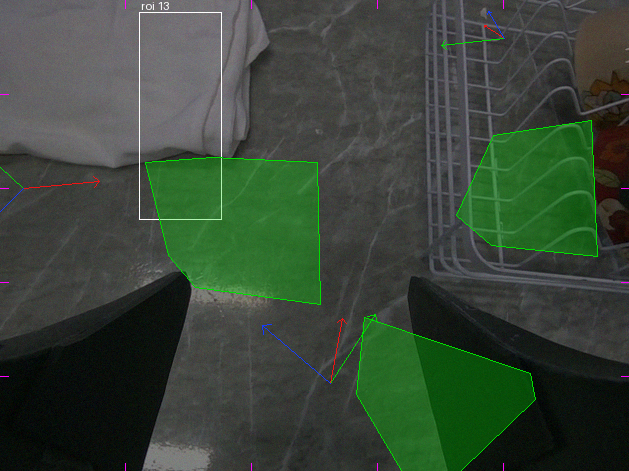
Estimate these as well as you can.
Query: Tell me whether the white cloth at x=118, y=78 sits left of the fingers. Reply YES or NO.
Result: YES
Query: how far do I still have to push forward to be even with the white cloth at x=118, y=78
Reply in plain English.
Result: Along where the gripper points, the separation between its tips and the white cloth at x=118, y=78 is 0.222 m.
